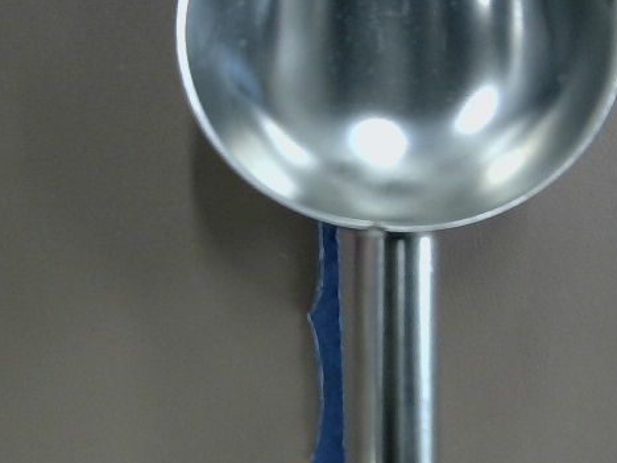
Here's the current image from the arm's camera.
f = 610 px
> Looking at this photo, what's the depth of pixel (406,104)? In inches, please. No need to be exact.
6 in or so.
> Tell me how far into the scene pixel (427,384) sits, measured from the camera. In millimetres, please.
The depth is 123 mm.
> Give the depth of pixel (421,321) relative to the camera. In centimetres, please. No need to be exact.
The camera is 12 cm from pixel (421,321).
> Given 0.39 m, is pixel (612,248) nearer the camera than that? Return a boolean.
true
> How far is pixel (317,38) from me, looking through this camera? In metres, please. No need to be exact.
0.14 m, roughly.
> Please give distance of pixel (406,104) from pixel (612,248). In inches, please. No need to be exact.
3 in or so.
